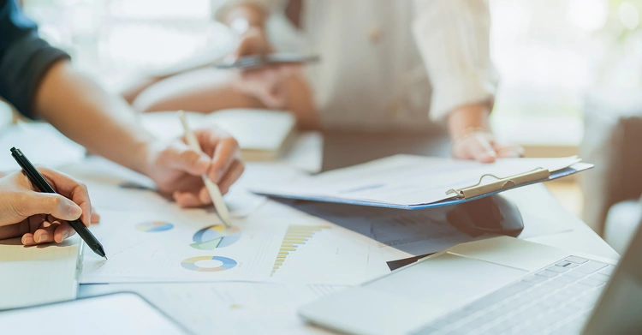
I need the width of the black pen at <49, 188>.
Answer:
~12 millimetres
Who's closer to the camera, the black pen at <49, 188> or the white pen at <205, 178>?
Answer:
the black pen
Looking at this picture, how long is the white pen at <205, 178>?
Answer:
~131 millimetres
